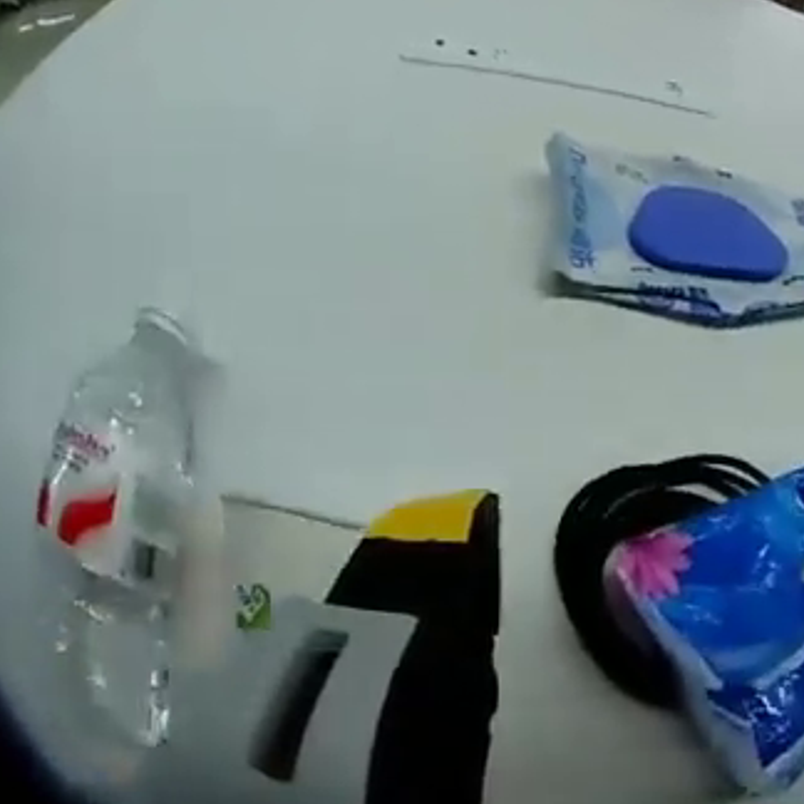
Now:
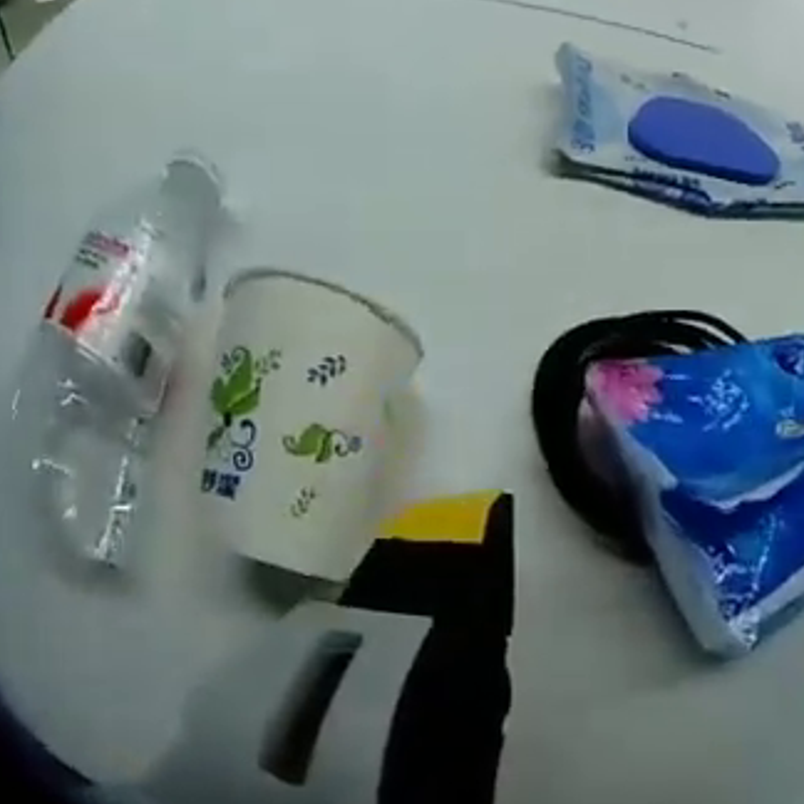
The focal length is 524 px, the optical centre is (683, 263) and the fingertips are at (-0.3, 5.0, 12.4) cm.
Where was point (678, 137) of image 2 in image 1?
[682, 237]
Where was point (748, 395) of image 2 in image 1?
[774, 544]
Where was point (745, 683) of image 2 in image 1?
out of view
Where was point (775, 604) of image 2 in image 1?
out of view
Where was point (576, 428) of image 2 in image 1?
[603, 589]
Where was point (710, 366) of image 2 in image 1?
[735, 516]
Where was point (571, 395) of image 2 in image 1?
[596, 556]
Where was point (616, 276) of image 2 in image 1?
[628, 416]
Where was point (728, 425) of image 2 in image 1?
[757, 586]
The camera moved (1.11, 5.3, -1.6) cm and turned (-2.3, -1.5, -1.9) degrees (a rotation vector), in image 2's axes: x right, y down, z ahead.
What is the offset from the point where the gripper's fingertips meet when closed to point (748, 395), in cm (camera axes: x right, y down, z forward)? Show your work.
In image 1: (774, 544)
Lens distortion: too large to triangulate
Depth ≈ 20.3 cm
Right of the camera ≈ 2.6 cm
Down from the camera ≈ 5.3 cm
From the fingertips = (right, down, depth) - fingertips = (2.6, 5.3, 20.3) - (-0.3, 5.0, 12.4) = (2.9, 0.3, 7.9) cm
If I closed now, would that point be between the fingertips? no
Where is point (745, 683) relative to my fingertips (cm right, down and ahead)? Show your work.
In image 1: out of view, so can't triangulate
Depth ≈ 14.4 cm
Right of the camera ≈ 2.2 cm
Down from the camera ≈ 15.3 cm
From the fingertips = (right, down, depth) - fingertips = (2.2, 15.3, 14.4) - (-0.3, 5.0, 12.4) = (2.5, 10.3, 2.0) cm
If I closed now, would that point be between the fingertips? no
